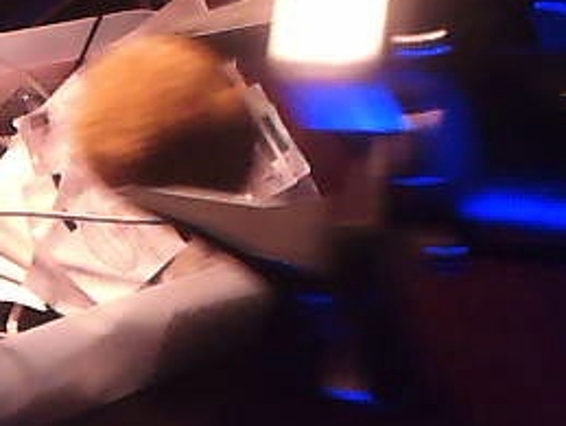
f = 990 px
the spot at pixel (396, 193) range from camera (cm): 29.0
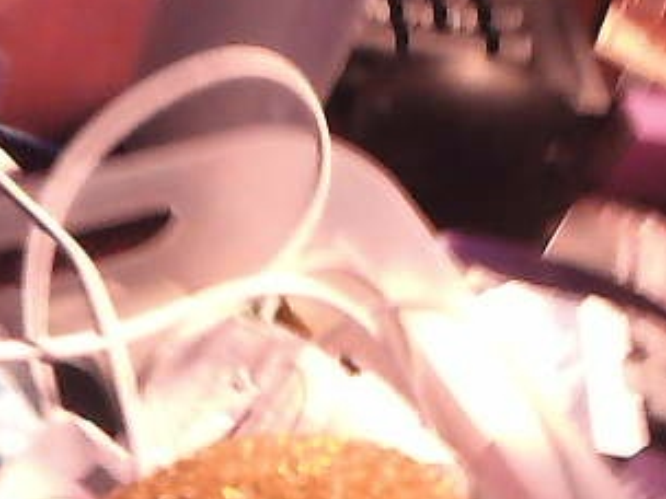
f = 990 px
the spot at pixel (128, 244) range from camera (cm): 25.5
